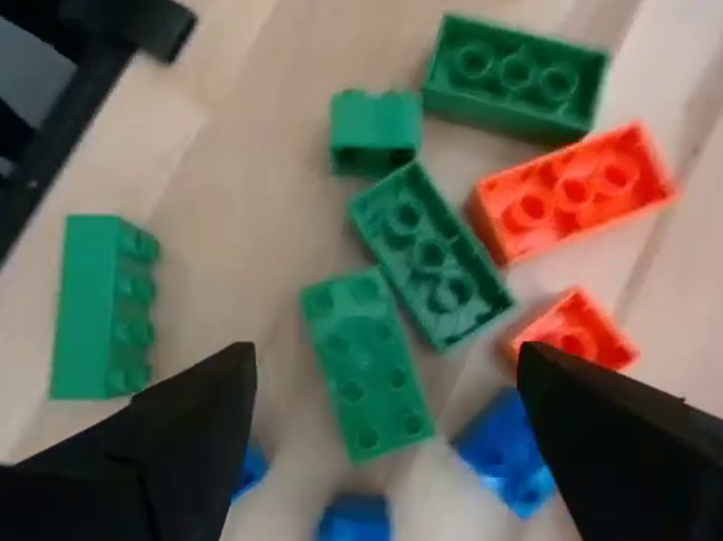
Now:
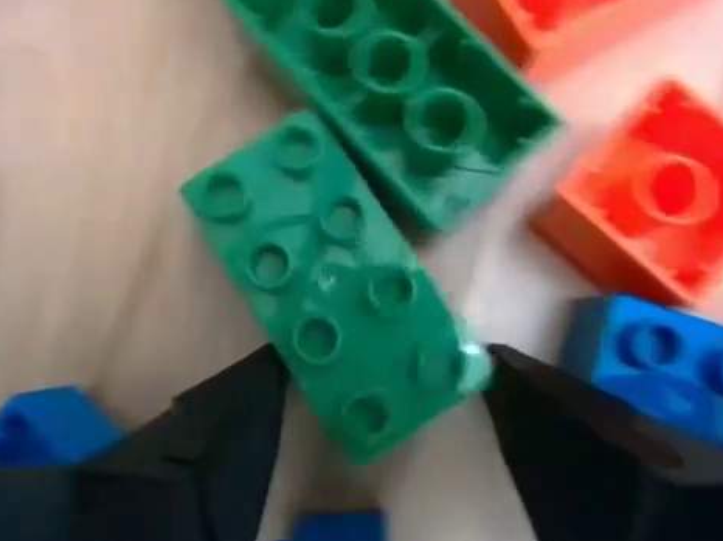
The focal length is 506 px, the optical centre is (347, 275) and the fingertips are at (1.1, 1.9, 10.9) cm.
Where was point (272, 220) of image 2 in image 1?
[343, 323]
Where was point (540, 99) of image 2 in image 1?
[507, 292]
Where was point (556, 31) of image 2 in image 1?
[524, 253]
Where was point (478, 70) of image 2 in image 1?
[478, 271]
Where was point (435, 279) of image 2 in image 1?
[419, 379]
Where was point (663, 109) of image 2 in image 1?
[573, 305]
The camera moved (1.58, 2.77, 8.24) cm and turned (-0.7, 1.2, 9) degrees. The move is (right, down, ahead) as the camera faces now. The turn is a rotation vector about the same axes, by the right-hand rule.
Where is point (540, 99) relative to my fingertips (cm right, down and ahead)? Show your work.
Match in image 1: (507, 292)
Lens distortion: small
With the camera's turn undone = (507, 292) rotated by (0.7, -1.2, -9) degrees = (496, 262)
Disparity in y = 262 - 99 = 163 px
Pixels from centre = 262 - 275 = -13 px
Depth = (focal length * move down - pixels from centre * move ahead) / disparity = (506 * 2.77 - (-13) * 8.24) / 163 = (1401.62 - (-107.12)) / 163 = 1508.74 / 163 = 9.3 cm
Right of the camera = (x - centre x) * depth / focal length = (540 - 347) * 9.3 / 506 = 3.5 cm
Down from the camera = (y - centre y) * depth / focal length = (99 - 275) * 9.3 / 506 = -3.2 cm
Offset = (right, down, depth) - fingertips = (3.5, -3.2, 9.3) - (1.1, 1.9, 10.9) = (2.4, -5.1, -1.6) cm
Between the fingers? no
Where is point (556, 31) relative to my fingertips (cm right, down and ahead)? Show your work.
Match in image 1: (524, 253)
Lens distortion: small
With the camera's turn undone = (524, 253) rotated by (0.7, -1.2, -9) degrees = (506, 221)
Disparity in y = 221 - 31 = 190 px
Pixels from centre = 221 - 275 = -54 px
Depth = (focal length * move down - pixels from centre * move ahead) / disparity = (506 * 2.77 - (-54) * 8.24) / 190 = (1401.62 - (-444.96)) / 190 = 1846.58 / 190 = 9.7 cm
Right of the camera = (x - centre x) * depth / focal length = (556 - 347) * 9.7 / 506 = 4.0 cm
Down from the camera = (y - centre y) * depth / focal length = (31 - 275) * 9.7 / 506 = -4.7 cm
Offset = (right, down, depth) - fingertips = (4.0, -4.7, 9.7) - (1.1, 1.9, 10.9) = (2.9, -6.6, -1.2) cm
Between the fingers? no
